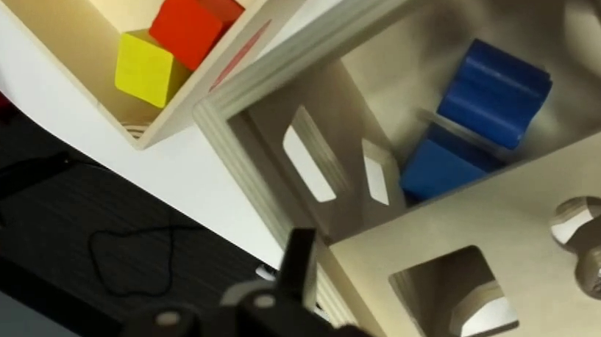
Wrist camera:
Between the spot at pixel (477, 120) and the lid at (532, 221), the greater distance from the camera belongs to the spot at pixel (477, 120).
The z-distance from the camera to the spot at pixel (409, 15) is 27.4 centimeters.
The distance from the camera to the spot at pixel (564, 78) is 26.0 centimeters.
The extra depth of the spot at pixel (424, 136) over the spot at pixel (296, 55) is 11.4 centimeters.
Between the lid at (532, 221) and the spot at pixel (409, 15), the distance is 14.6 centimeters.
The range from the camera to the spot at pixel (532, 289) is 17.4 centimeters.
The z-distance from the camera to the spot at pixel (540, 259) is 16.9 centimeters.
